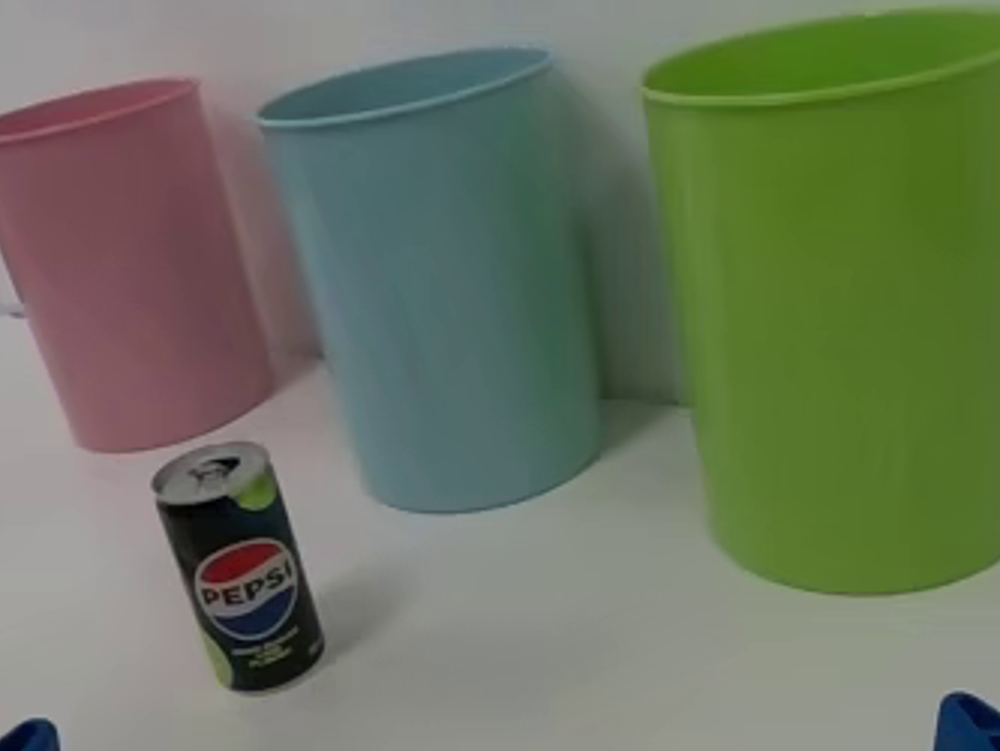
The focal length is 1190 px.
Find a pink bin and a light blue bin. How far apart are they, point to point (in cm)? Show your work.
Pink bin: at (121, 241), depth ≈ 74.9 cm
Light blue bin: at (436, 241), depth ≈ 58.3 cm
Difference across the image ≈ 20.9 cm
Depth difference = 74.9 - 58.3 = 16.6 cm
Total distance = √(difference across the image² + depth difference²) = √(20.9² + 16.6²) = 26.7 cm
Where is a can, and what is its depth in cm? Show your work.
Location: (232, 536)
Edges: (202, 449), (281, 685)
Size in pixels = √((281 - 202)² + (685 - 449)²) = 249 px
True size ≈ 11.2 cm
Depth = focal length × true size / size in pixels = 1190 × 11.2 / 249 = 53.5 cm
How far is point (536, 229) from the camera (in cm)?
60.5
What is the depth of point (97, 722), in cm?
53.5
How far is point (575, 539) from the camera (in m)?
0.60
